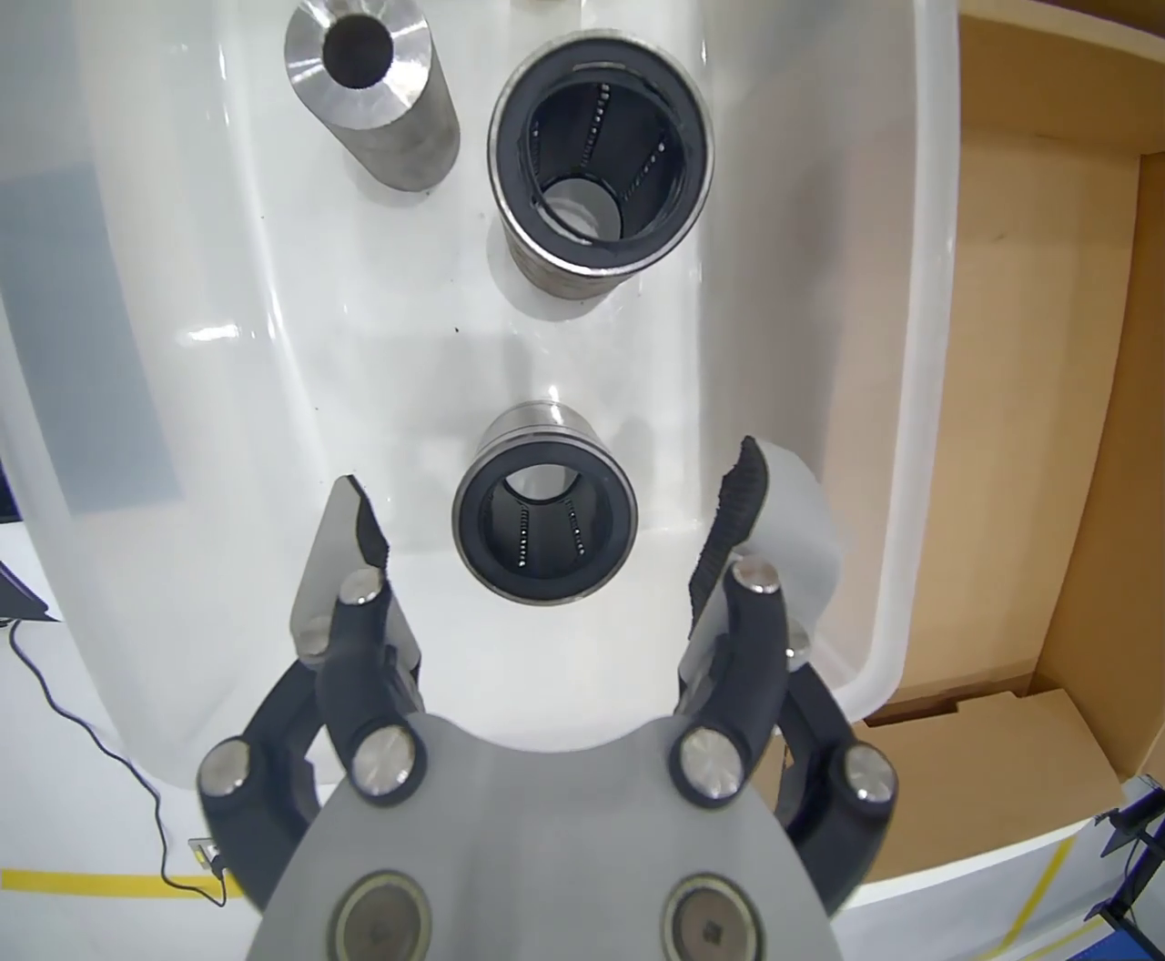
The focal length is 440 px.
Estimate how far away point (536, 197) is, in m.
0.10
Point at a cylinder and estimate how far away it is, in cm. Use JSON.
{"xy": [601, 128], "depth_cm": 11.5}
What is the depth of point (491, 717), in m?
0.22
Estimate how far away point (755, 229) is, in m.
0.14
